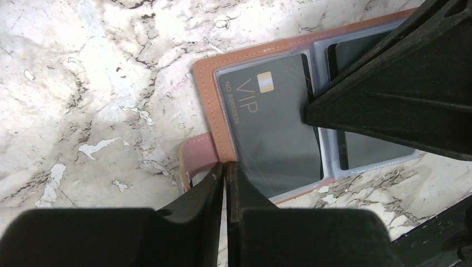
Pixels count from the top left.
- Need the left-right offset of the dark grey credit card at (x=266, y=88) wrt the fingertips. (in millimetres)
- Roughly 24 millimetres right for the dark grey credit card at (x=266, y=88).
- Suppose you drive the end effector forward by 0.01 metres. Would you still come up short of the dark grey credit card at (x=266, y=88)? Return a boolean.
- true
